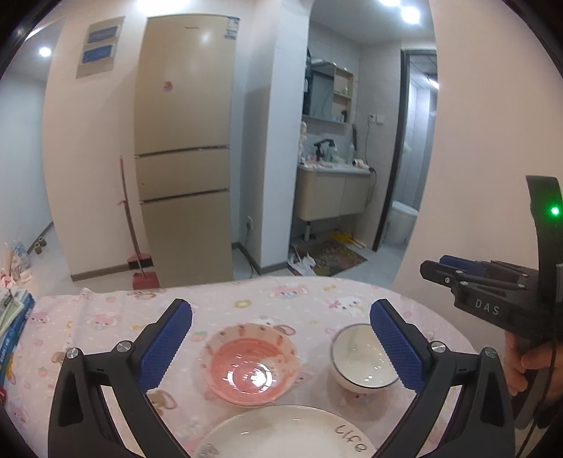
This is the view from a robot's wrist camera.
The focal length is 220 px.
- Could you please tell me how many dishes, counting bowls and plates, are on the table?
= Three dishes
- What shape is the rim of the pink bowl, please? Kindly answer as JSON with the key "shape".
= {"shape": "round"}
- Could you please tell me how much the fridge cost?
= I'm sorry, but I can't tell the fridge's price from the photo.
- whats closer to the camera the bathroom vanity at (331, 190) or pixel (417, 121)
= bathroom vanity at (331, 190)
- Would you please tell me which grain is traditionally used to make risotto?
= Rice, such as arborio
